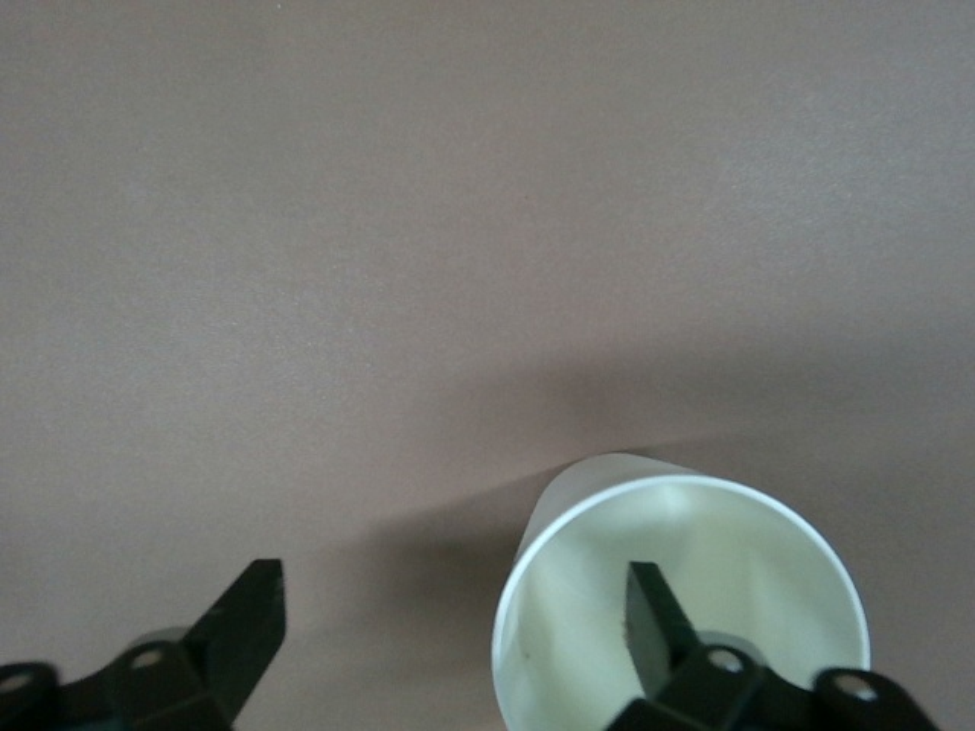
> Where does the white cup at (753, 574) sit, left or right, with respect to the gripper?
right
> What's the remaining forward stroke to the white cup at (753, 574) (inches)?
0.4
